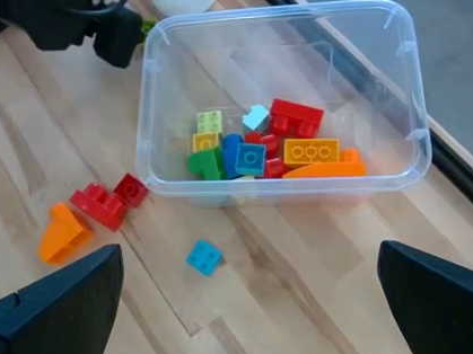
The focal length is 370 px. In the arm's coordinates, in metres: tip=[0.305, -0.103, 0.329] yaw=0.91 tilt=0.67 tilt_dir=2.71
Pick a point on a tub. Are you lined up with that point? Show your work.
Tub: pixel (286, 102)
Spot straight below the gripper: (286, 301)
Offset right in the picture ≈ 0.011 m
Offset up in the picture ≈ 0.238 m
Picture right, in the arm's axes = (cos(yaw), sin(yaw)) = (cos(0.91), sin(0.91)) = (0.614, 0.790)
Picture up, in the arm's axes = (-sin(yaw), cos(yaw)) = (-0.790, 0.614)
Move = offset right × picture right + offset up × picture up = 0.011 × (0.614, 0.790) + 0.238 × (-0.790, 0.614) = (-0.181, 0.155) m
Target = tip + move = (0.305, -0.103) + (-0.181, 0.155) = (0.124, 0.052) m
Length of the move = √((-0.181)² + 0.155²) = 0.238 m
Lined up (within 0.02 m)? 0.238 ≥ 0.02, so no
